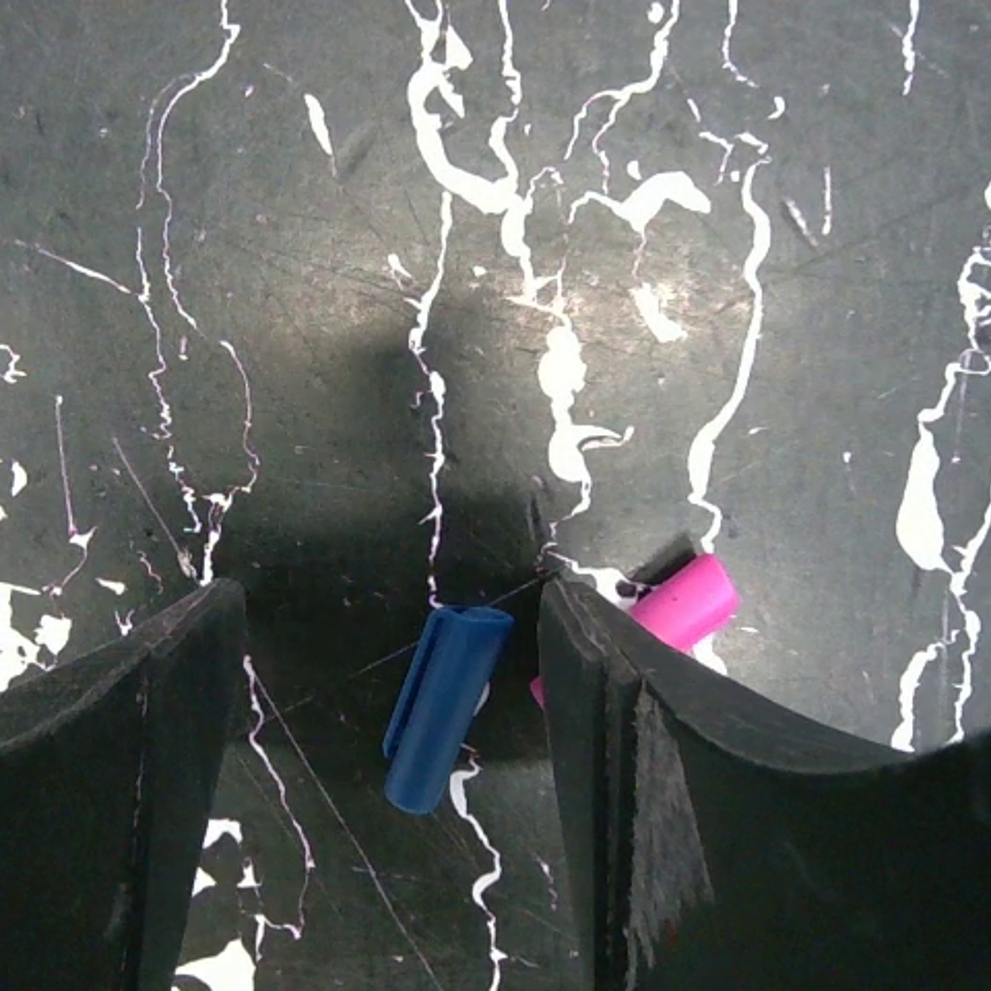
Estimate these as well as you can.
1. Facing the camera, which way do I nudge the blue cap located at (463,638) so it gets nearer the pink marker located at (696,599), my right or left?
left
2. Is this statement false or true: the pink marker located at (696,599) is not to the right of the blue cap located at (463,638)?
false
